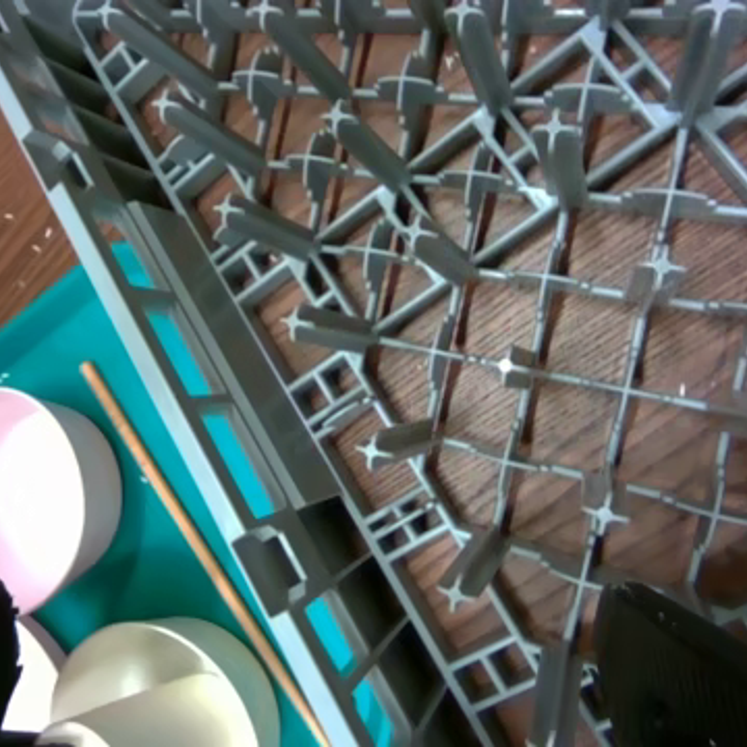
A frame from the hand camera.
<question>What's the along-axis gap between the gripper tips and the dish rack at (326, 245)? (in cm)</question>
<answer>About 23.9cm</answer>
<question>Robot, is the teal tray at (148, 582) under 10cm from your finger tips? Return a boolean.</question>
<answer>False</answer>
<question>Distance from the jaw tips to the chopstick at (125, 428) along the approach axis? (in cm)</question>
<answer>About 25.1cm</answer>
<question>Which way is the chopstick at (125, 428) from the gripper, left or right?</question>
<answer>Left</answer>
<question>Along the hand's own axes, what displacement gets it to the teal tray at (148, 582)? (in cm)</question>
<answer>Left by 8.8cm; down by 18.8cm; forward by 21.6cm</answer>
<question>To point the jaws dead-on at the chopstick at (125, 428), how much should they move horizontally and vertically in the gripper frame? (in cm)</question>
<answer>Left by 10.0cm; down by 11.1cm</answer>
